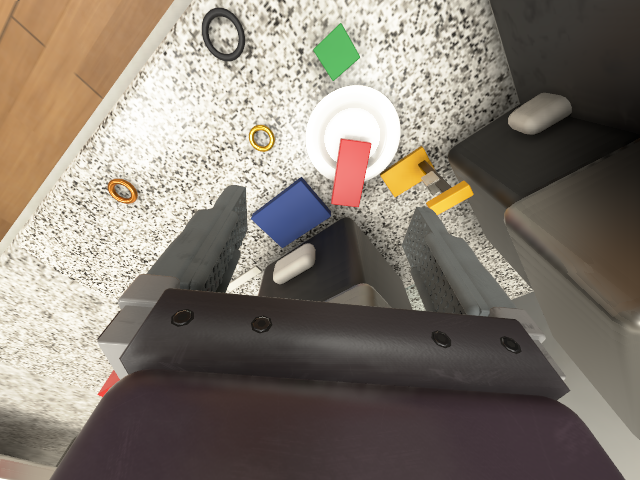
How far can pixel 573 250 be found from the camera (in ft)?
0.714

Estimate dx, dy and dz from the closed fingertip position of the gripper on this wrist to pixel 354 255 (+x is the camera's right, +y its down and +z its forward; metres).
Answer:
(0.054, 0.040, 0.299)

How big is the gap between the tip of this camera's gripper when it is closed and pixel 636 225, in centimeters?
24.3

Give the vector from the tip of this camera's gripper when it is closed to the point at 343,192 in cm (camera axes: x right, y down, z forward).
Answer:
(3.9, -7.7, 34.3)

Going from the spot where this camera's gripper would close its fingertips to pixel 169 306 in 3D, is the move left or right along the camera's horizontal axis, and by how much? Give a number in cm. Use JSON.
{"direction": "left", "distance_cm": 4.1}

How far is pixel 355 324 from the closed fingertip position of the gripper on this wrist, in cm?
9.5

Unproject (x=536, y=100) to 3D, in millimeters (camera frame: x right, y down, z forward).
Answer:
(299, -193, 361)

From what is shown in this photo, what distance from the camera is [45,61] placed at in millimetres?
1198

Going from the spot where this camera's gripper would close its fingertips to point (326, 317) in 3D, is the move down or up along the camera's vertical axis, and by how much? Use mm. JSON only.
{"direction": "down", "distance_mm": 32}

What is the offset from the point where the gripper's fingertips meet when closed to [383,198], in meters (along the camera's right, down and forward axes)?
(0.128, -0.074, 0.396)

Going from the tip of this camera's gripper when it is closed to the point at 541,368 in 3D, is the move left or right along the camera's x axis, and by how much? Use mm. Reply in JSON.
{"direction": "right", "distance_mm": 45}

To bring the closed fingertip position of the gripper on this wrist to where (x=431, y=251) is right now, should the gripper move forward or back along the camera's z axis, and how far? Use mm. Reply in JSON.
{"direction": "back", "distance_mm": 33}

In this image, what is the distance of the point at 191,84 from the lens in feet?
1.411

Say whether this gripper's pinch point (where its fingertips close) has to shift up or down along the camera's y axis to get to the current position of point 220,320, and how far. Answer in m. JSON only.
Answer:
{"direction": "down", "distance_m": 0.031}

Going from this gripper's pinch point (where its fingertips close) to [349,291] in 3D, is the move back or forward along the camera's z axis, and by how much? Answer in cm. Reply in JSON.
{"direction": "forward", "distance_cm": 20.5}

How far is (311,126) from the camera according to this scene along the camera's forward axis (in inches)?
17.89

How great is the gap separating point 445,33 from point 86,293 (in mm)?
1004

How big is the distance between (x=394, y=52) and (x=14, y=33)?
1738 mm

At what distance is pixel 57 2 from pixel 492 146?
173.2 cm

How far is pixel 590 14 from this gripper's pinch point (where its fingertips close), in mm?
331
